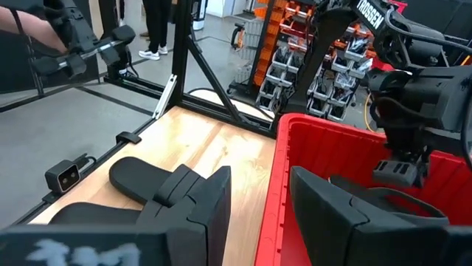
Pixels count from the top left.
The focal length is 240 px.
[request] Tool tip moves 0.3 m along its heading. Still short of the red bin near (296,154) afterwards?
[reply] Yes.
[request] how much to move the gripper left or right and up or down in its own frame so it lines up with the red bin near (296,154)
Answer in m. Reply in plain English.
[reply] It's 0.116 m right and 0.164 m down.
